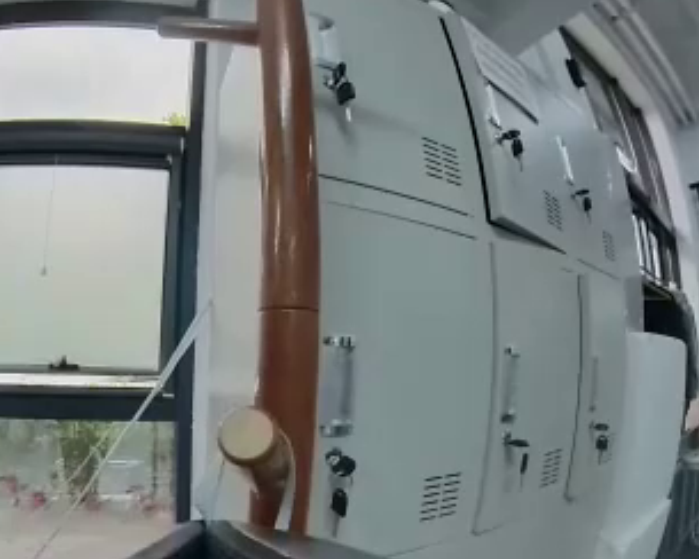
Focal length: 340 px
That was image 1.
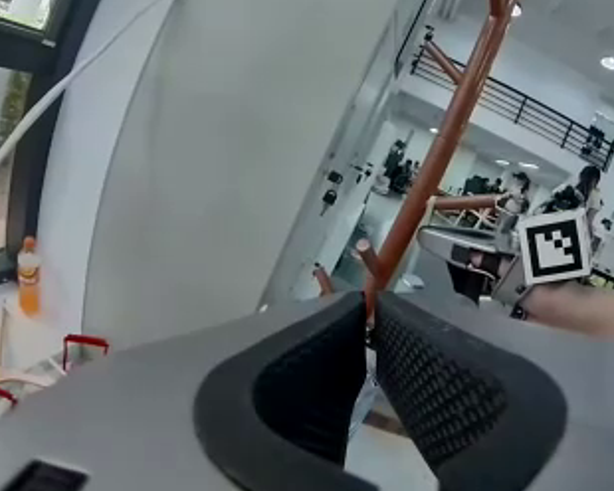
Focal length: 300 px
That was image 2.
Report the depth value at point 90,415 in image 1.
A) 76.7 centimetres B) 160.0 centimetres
A
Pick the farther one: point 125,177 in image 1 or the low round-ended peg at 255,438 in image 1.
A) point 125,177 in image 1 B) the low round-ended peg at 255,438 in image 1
A
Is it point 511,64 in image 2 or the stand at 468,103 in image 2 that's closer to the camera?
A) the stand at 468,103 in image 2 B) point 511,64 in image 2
A
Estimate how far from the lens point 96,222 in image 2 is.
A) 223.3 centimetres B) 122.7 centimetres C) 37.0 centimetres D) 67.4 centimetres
D
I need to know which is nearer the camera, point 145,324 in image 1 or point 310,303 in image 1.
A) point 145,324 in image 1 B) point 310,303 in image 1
B
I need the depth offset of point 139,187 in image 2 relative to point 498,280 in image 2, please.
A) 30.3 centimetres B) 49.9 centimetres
A
